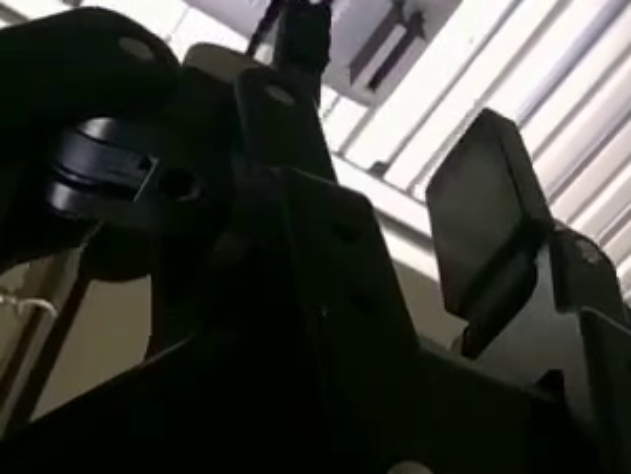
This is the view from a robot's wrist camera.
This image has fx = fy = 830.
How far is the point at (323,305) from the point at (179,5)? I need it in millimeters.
roughly 295 millimeters
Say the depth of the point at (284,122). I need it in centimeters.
roughly 10.9 centimeters
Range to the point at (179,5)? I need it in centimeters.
roughly 34.8 centimeters
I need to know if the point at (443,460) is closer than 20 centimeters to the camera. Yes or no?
yes
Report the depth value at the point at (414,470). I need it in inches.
roughly 2.7 inches
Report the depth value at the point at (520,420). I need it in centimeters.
roughly 8.6 centimeters
